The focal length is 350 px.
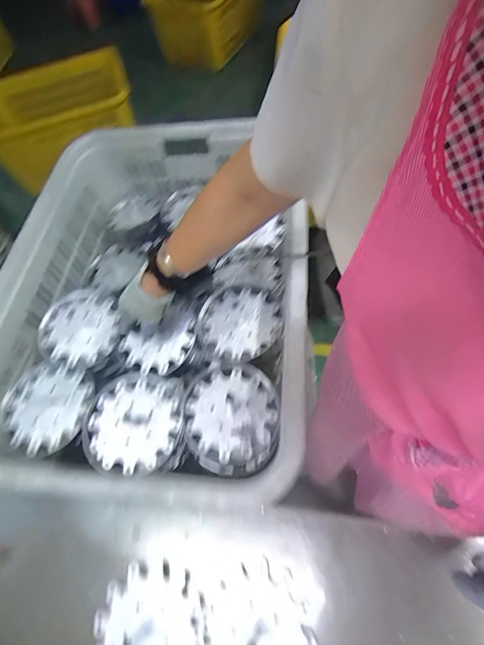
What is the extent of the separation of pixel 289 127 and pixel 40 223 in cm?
76.7

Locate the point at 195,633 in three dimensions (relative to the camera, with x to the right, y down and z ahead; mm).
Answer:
(-62, 419, 467)

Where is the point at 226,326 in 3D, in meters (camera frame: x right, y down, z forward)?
(-0.029, 0.008, 0.667)

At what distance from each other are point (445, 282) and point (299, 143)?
0.153 m

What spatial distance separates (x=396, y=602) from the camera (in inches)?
18.27

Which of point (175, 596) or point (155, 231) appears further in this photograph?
point (155, 231)

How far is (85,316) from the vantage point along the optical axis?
2.417 feet

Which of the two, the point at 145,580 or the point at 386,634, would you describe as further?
the point at 145,580

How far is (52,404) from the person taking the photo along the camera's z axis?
633mm

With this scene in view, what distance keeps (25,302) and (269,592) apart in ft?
2.319

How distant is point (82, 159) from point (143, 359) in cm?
63.5

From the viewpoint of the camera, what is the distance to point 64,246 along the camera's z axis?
89.5cm

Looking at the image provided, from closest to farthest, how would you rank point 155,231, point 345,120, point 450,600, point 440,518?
point 345,120
point 440,518
point 450,600
point 155,231

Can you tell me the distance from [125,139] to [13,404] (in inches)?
30.71

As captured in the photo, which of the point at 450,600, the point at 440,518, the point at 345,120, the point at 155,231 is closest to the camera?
the point at 345,120

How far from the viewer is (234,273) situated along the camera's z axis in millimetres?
833

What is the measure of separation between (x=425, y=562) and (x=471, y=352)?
18.11 inches

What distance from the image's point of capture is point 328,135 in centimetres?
22.4

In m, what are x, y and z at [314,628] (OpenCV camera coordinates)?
(0.094, 0.399, 0.452)

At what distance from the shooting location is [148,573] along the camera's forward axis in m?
0.514

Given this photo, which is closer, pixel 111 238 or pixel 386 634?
pixel 386 634

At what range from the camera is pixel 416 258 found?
19.2 cm

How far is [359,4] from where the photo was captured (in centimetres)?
16.9
